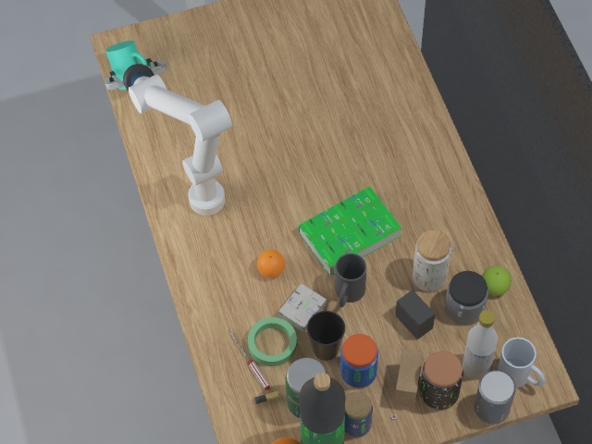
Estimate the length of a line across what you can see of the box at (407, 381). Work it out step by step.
Actual span ≈ 11.4 cm
Edges: (404, 405), (413, 351)
Span in the image = √((413 - 404)² + (405 - 351)²) = 55 px
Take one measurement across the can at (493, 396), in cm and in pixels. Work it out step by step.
Actual span ≈ 6.9 cm
Edges: (477, 392), (511, 401)
Span in the image = √((511 - 477)² + (401 - 392)²) = 35 px
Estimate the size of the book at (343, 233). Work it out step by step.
Actual span ≈ 19.4 cm
Edges: (312, 251), (387, 209)
Span in the image = √((387 - 312)² + (251 - 209)²) = 86 px
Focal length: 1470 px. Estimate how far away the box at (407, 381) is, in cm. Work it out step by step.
Distance from the camera = focal length · actual span / span in the image = 1470 · 11.4 / 55 = 304.7 cm
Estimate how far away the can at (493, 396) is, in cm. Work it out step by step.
Distance from the camera = focal length · actual span / span in the image = 1470 · 6.9 / 35 = 289.8 cm
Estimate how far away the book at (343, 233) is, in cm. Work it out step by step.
Distance from the camera = focal length · actual span / span in the image = 1470 · 19.4 / 86 = 331.6 cm
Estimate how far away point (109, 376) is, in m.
3.88
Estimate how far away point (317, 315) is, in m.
3.03
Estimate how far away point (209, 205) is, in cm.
323.3
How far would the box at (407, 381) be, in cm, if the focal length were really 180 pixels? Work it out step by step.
Distance from the camera = focal length · actual span / span in the image = 180 · 11.4 / 55 = 37.3 cm
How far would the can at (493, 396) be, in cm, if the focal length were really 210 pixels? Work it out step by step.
Distance from the camera = focal length · actual span / span in the image = 210 · 6.9 / 35 = 41.4 cm
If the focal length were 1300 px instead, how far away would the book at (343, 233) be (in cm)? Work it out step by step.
Distance from the camera = focal length · actual span / span in the image = 1300 · 19.4 / 86 = 293.3 cm
